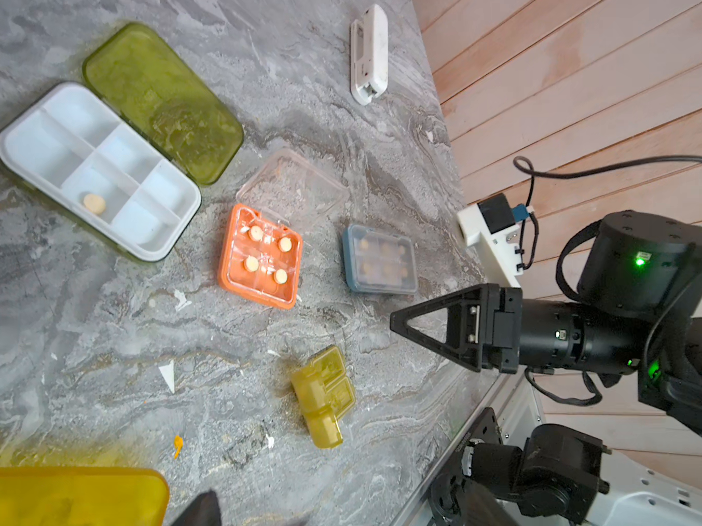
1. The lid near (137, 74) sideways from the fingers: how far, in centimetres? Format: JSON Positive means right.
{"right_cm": -14.2}
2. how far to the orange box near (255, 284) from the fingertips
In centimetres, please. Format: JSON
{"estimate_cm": 19.6}
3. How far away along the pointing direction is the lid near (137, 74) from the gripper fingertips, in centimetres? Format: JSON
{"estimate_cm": 22.4}
